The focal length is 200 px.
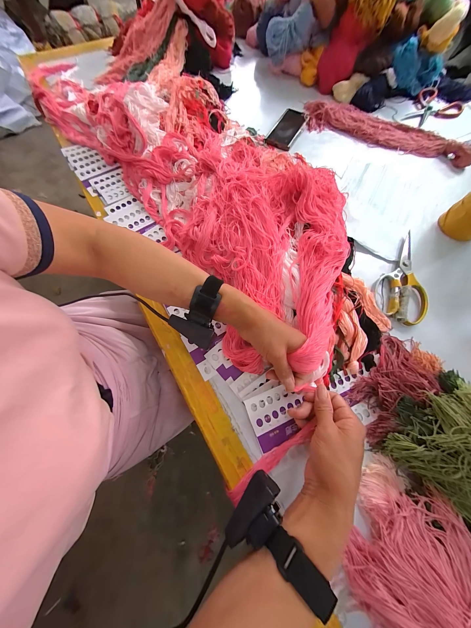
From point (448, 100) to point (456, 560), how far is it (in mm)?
1117

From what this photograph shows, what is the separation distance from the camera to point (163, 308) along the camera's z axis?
36.3 centimetres

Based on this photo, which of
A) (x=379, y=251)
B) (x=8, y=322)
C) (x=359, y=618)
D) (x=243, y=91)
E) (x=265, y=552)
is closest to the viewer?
(x=8, y=322)

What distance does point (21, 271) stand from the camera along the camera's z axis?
189 millimetres

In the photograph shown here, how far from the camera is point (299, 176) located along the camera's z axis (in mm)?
352

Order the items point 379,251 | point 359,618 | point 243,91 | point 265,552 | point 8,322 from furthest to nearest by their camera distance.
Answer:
point 243,91 → point 379,251 → point 359,618 → point 265,552 → point 8,322

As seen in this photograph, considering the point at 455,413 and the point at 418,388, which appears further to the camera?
the point at 418,388

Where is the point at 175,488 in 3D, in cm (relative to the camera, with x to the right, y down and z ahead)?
(-25.7, 74.2, 85.3)

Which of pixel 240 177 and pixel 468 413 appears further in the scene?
pixel 240 177

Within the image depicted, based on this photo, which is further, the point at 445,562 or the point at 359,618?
the point at 359,618

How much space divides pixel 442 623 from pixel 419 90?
117.5cm

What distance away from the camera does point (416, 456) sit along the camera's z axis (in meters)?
0.268

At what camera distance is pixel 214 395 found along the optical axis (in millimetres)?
319

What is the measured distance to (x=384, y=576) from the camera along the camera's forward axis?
227mm

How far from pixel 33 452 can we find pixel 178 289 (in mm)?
190

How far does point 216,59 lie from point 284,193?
673 millimetres

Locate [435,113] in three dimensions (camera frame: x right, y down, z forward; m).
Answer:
(0.612, -0.612, 0.611)

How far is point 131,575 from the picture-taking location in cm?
70.5

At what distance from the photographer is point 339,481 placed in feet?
0.699

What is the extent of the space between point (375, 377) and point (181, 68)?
1013 mm

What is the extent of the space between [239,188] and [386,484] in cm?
51.9

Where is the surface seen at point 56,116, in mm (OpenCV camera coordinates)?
(-487, -536, 542)

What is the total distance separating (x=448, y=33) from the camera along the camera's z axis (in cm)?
52.7
